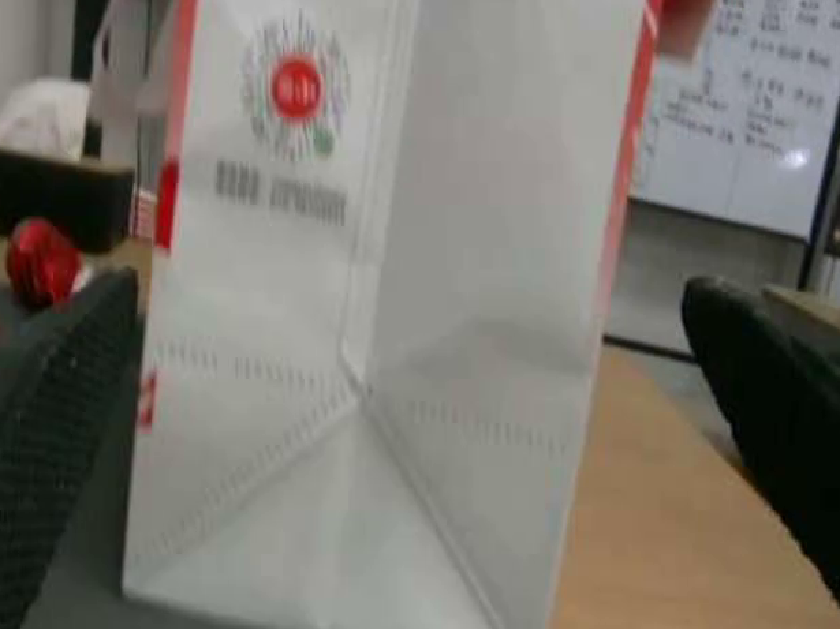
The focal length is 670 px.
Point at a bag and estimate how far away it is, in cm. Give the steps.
Position in the image: (376, 314)
Opposite edges: (165, 182), (614, 264)
Apparent size = √((614 - 165)² + (264 - 182)²) = 456 px
Physical size ≈ 18.4 cm
Depth = focal length × physical size / apparent size = 670 × 18.4 / 456 = 27.0 cm
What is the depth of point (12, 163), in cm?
72.7
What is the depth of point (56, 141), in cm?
77.8
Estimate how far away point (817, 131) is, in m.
2.575
